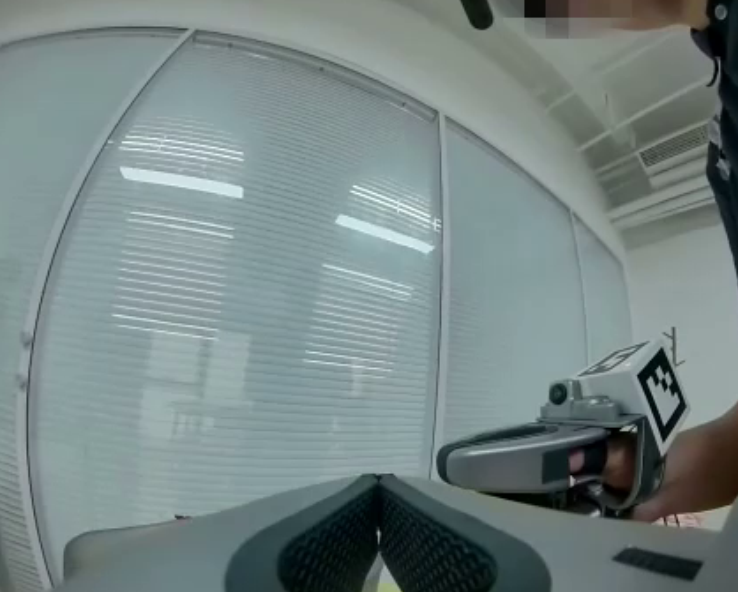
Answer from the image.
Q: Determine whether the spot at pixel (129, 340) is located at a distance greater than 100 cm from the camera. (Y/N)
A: N
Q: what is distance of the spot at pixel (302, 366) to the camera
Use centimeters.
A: 61.8 cm
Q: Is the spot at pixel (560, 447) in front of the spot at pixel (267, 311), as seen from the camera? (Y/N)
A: Y
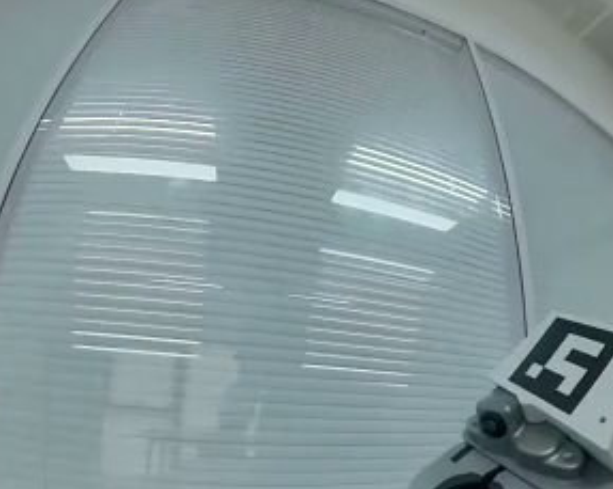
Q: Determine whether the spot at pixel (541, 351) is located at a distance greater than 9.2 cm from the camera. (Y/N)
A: Y
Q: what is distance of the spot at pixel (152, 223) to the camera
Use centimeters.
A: 54.6 cm
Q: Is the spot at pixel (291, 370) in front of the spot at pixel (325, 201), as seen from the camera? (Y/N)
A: Y
